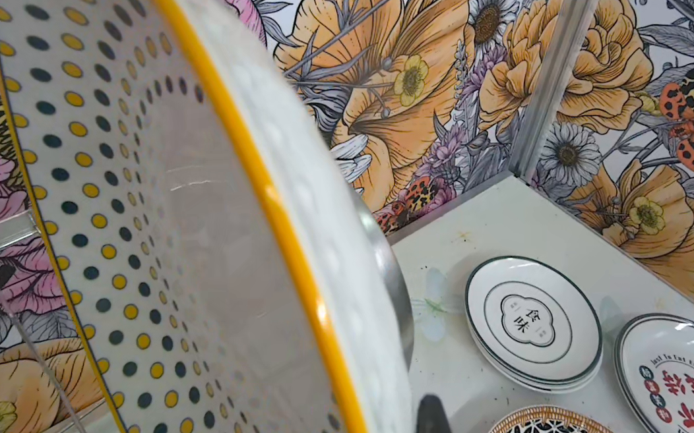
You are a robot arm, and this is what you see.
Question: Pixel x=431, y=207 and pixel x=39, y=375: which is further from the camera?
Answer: Pixel x=431, y=207

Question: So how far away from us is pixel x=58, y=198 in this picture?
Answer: Approx. 19 cm

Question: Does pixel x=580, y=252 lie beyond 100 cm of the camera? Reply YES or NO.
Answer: NO

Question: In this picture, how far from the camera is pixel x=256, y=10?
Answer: Approx. 39 cm

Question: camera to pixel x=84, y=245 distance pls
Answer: Approx. 19 cm

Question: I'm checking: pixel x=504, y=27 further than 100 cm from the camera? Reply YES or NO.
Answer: NO

